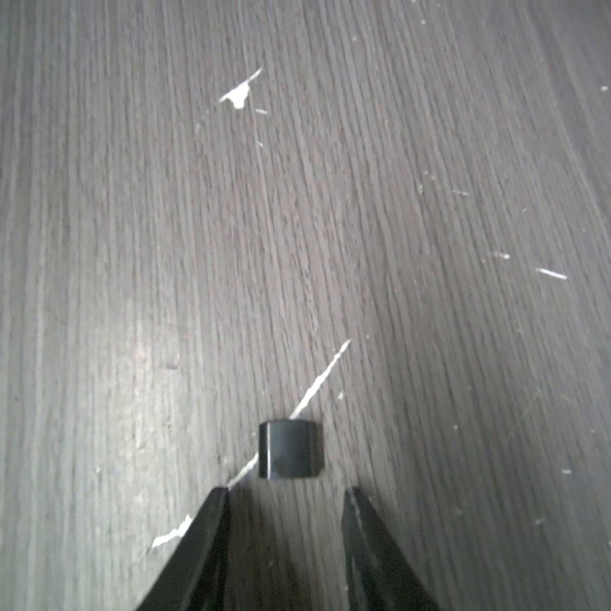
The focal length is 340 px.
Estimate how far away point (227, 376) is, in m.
0.11
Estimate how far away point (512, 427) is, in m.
0.10
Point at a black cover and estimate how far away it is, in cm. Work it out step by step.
Position in the image: (292, 449)
Endpoints: (258, 450), (322, 448)
Span in the image = √((322 - 258)² + (450 - 448)²) = 64 px
Real span ≈ 1.9 cm
Distance = focal length × real span / span in the image = 340 × 1.9 / 64 = 10.1 cm
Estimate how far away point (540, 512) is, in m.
0.10
